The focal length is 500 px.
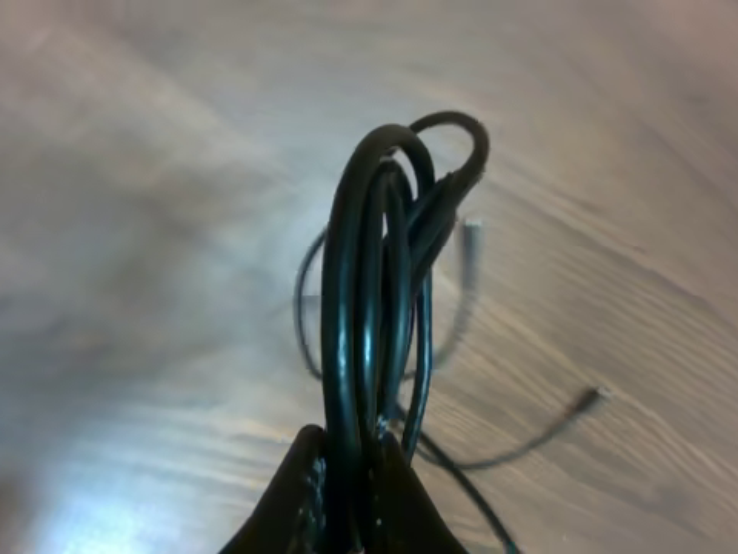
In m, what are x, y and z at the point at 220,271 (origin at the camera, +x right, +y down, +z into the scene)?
(-0.099, -0.004, 0.331)

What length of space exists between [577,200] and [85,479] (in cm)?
42.2

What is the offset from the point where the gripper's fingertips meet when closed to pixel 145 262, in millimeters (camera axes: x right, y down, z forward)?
(-140, -43, 220)

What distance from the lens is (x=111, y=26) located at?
29.8 cm

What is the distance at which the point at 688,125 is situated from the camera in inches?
18.21

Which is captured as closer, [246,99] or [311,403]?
[246,99]

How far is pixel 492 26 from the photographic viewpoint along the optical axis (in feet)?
1.268

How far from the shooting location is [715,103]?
1.550 feet

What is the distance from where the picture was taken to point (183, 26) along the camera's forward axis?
31.2cm

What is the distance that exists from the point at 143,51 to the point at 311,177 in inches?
5.10

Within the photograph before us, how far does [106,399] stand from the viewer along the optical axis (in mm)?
314

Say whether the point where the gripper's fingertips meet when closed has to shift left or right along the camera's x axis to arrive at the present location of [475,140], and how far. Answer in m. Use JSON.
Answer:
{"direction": "right", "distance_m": 0.085}

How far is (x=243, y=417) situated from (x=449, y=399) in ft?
0.528

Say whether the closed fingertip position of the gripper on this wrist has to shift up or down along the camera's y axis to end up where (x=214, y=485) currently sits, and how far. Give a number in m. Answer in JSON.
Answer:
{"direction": "down", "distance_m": 0.110}

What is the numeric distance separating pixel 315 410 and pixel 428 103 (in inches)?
9.46

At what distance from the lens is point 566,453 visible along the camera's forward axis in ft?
1.458

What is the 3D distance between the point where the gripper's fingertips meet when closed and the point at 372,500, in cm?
2.4

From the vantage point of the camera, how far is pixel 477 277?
0.399m

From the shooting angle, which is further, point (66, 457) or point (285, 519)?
point (66, 457)

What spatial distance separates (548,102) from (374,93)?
15.1cm

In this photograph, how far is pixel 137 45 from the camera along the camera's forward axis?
0.304 metres

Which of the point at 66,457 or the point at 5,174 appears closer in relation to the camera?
the point at 5,174

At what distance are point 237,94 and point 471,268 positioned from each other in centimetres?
21.3

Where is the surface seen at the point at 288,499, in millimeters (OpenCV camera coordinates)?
(-11, 30, 67)

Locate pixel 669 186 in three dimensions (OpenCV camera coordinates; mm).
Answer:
(275, -82, 461)

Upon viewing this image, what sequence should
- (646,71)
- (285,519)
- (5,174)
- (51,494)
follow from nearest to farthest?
(285,519) < (5,174) < (51,494) < (646,71)

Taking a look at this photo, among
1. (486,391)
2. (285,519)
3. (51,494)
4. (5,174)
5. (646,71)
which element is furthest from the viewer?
(646,71)
